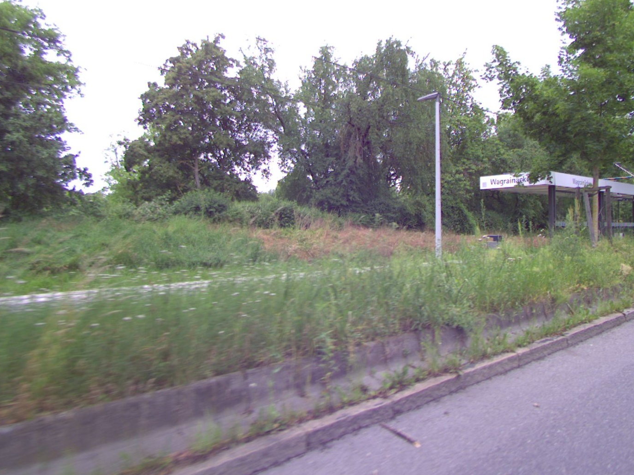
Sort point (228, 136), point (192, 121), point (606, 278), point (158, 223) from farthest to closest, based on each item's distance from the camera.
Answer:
point (228, 136) > point (192, 121) > point (158, 223) > point (606, 278)

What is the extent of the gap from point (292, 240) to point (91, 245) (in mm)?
9058

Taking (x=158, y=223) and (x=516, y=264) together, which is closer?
(x=516, y=264)

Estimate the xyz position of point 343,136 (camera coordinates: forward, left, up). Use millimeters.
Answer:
(30289, -1770, 6534)

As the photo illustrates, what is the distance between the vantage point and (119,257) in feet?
53.8

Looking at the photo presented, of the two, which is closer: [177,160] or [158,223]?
[158,223]

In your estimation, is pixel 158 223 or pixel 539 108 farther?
pixel 158 223

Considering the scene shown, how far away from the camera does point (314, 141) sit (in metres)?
27.7

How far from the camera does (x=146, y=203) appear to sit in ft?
83.3

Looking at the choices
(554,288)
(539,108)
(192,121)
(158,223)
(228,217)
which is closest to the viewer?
(554,288)

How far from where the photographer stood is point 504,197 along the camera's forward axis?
40759 mm

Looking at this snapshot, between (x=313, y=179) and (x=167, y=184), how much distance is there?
8.72 m

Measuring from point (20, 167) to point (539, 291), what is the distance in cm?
2025

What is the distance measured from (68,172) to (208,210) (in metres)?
6.13

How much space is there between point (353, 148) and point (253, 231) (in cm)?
755

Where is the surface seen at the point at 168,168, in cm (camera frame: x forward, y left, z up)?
(2586, 839, 376)

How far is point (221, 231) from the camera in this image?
20887 millimetres

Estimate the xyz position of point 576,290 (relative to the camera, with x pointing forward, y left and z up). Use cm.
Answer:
(696, -395, -78)

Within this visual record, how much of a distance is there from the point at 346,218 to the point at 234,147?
32.2 feet

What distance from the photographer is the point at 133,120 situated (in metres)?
26.7

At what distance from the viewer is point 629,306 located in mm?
7111

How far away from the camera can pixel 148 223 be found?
807 inches

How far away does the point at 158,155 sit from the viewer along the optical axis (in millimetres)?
26721
